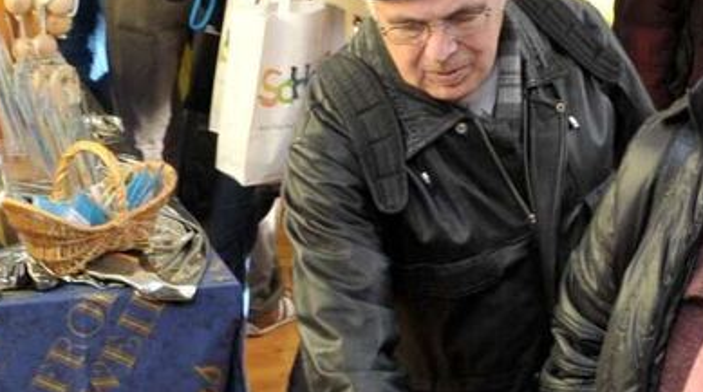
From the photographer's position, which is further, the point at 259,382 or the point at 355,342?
the point at 259,382

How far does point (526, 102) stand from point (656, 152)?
0.40 metres

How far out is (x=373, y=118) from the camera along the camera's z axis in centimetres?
259

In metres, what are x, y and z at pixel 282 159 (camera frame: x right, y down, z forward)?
(-0.14, -0.07, 3.70)

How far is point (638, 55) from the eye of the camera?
4.08m

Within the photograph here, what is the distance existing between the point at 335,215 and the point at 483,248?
22 centimetres

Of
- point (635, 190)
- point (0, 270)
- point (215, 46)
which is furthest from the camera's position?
point (215, 46)

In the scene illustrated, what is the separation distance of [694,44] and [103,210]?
1.41 meters

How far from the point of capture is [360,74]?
263 centimetres

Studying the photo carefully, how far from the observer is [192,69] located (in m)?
4.49

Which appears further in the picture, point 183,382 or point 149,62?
point 149,62

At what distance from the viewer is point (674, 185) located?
2263 millimetres

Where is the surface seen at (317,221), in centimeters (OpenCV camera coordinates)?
(-5, 3, 256)

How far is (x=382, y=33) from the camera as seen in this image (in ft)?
8.55

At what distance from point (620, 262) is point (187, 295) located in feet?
4.10

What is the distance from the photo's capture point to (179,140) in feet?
15.2

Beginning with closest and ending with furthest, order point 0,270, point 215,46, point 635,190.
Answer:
point 635,190 → point 0,270 → point 215,46

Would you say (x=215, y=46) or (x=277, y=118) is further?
(x=215, y=46)

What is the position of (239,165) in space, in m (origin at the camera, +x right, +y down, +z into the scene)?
(-0.22, -0.06, 3.69)

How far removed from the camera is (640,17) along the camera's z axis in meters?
4.07

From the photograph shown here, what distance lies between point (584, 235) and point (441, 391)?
1.27 feet

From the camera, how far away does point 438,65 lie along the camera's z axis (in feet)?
8.35

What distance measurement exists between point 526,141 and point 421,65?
0.20m
